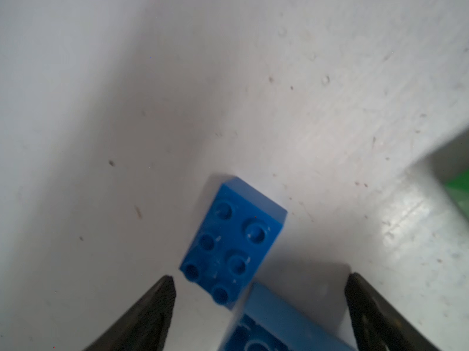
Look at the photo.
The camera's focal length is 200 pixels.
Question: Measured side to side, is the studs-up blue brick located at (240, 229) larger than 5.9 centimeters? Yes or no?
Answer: no

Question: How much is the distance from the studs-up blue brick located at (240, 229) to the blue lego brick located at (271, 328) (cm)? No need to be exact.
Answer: Just about 4 centimeters.

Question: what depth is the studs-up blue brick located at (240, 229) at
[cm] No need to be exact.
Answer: The camera is 9 centimeters from the studs-up blue brick located at (240, 229).

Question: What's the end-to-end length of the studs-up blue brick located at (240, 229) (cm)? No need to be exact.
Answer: Looks like 5 centimeters.

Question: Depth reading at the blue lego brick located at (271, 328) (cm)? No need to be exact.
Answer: The depth is 9 centimeters.

